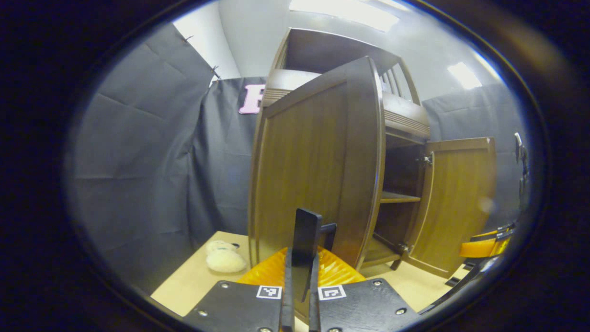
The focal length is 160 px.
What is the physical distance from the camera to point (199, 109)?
0.579 meters

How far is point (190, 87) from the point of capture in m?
0.584

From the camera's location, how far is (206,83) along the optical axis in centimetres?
62.4

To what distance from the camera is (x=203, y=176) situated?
536 mm

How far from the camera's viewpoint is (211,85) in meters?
0.617

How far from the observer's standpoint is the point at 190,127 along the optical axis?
55.0cm

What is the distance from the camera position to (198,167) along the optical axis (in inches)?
21.13
